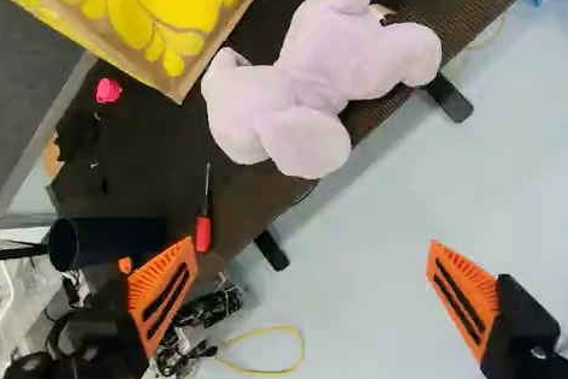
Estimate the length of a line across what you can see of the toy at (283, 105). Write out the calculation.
Physical span ≈ 26.3 cm
Edges: (229, 157), (384, 10)
Span in pixels = √((384 - 229)² + (157 - 10)²) = 214 px
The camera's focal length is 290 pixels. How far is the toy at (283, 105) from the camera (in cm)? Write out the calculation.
Depth = focal length × physical span / span in pixels = 290 × 26.3 / 214 = 35.6 cm
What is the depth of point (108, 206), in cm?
66.1
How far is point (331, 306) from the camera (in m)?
1.085
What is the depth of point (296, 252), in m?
1.152
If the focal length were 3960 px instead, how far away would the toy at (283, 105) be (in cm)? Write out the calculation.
Depth = focal length × physical span / span in pixels = 3960 × 26.3 / 214 = 486.7 cm
